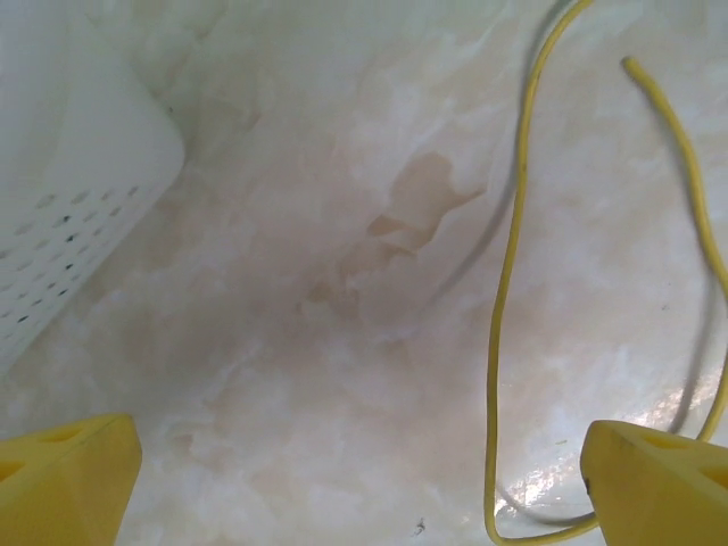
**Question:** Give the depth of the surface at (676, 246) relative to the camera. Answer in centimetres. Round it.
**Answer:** 15 cm.

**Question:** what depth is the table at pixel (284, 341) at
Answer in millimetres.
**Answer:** 186 mm, roughly.

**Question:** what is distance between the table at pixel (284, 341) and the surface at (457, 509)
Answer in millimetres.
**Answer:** Approximately 94 mm.

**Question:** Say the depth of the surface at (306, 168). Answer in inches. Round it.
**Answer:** Maybe 7 in.

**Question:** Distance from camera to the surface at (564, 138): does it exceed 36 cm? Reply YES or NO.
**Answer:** NO.

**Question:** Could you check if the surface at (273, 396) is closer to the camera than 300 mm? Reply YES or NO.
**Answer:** YES.

